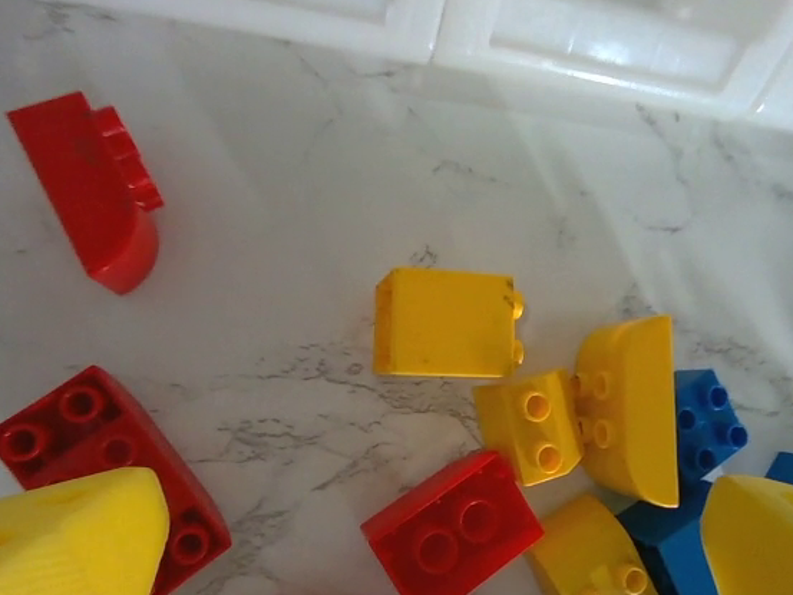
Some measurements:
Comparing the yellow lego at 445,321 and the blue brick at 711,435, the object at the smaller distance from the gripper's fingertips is the yellow lego.
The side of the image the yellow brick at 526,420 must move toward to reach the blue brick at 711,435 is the right.
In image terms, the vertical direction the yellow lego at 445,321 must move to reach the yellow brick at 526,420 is down.
